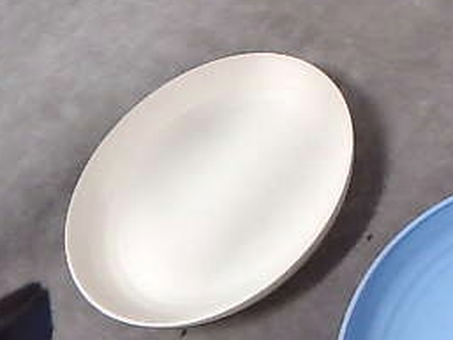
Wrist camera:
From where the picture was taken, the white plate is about 0.517 metres away.
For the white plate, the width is 0.199 metres.
